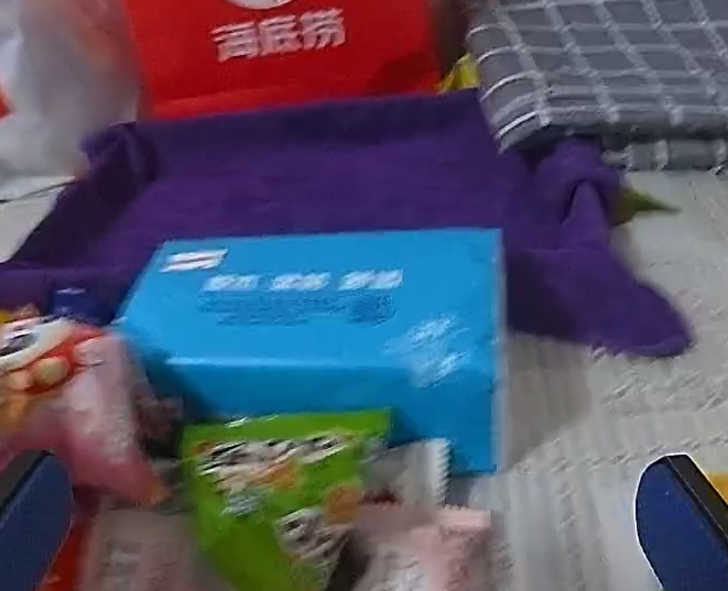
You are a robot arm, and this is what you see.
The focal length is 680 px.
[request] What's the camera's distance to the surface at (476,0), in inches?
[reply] Approximately 19.8 in.
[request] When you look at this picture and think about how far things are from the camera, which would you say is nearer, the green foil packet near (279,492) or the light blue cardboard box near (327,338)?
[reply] Should be the green foil packet.
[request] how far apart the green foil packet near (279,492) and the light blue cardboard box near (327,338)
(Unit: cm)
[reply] I'd say 6.5 cm.
